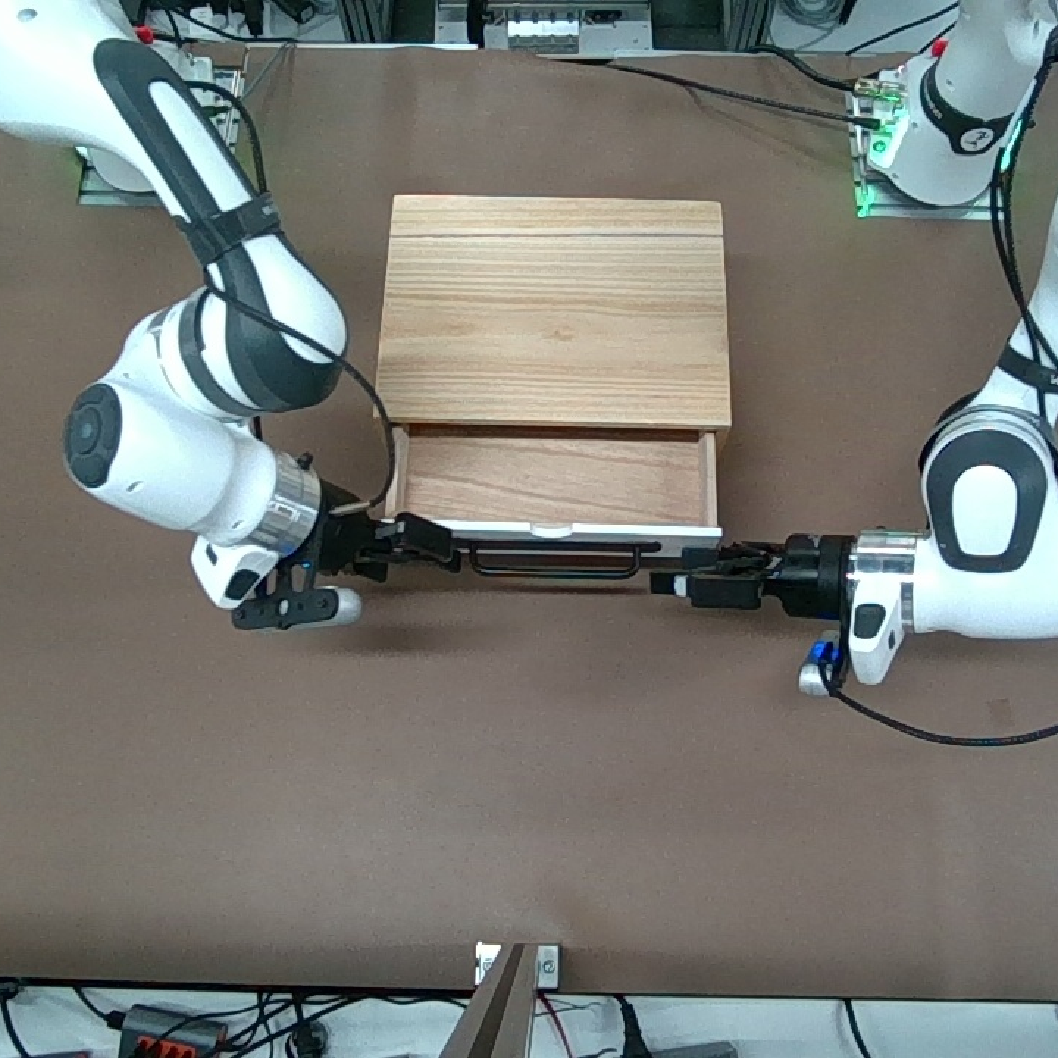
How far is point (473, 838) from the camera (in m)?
1.006
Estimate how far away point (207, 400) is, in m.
0.693
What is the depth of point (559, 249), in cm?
98.7
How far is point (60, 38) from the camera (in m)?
0.598
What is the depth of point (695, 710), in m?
1.049
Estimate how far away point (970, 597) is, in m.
0.751
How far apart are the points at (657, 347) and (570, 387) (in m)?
0.097
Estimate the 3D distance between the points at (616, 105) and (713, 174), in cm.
16.5
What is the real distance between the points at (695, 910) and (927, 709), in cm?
33.5
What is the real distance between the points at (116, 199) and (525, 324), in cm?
66.0
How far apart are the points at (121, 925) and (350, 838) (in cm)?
24.4
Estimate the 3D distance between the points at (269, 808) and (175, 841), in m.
0.102
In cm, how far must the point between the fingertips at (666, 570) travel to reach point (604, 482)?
13.8
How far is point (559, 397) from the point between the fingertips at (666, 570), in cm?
19.8
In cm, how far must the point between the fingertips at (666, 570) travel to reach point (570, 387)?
20.2
